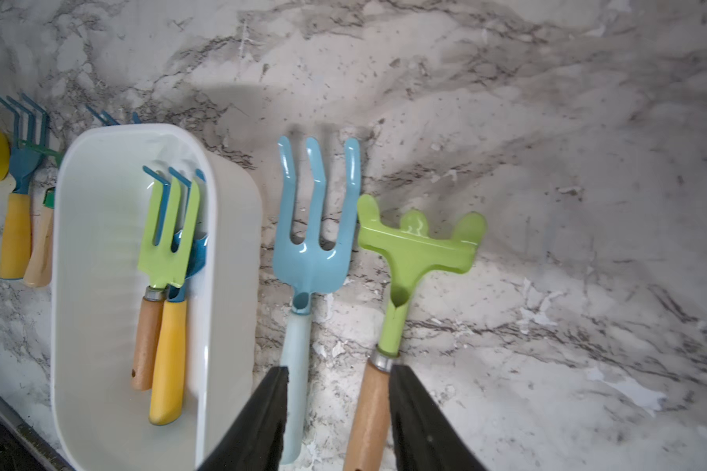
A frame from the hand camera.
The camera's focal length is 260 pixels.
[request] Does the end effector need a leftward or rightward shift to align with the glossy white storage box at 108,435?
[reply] Left
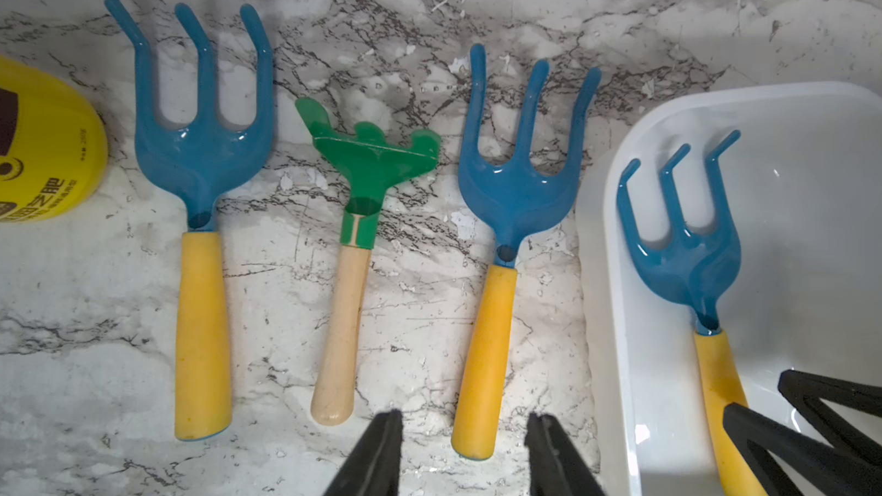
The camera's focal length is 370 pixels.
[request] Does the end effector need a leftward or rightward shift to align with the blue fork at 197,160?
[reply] Left
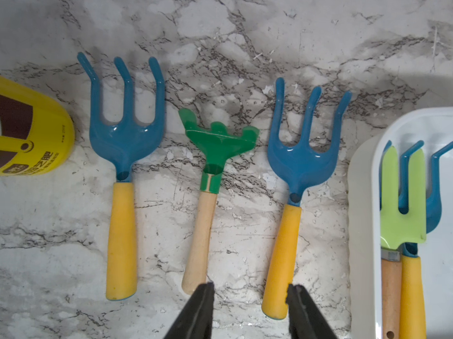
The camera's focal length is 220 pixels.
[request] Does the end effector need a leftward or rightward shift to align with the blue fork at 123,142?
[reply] Left
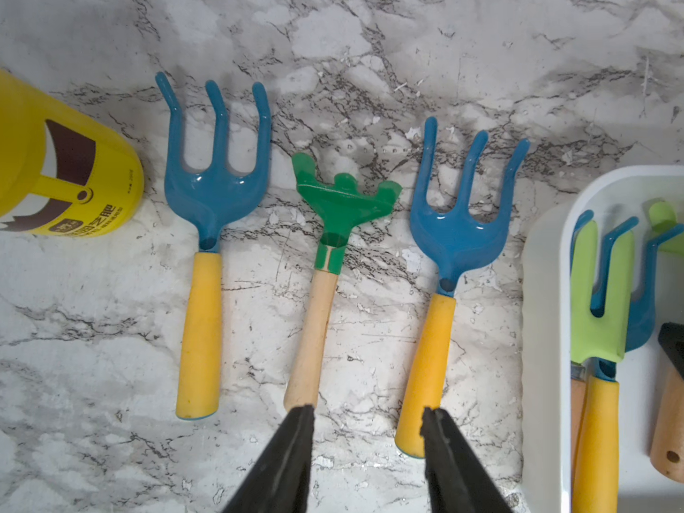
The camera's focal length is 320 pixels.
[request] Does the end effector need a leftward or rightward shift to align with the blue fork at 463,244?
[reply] Right
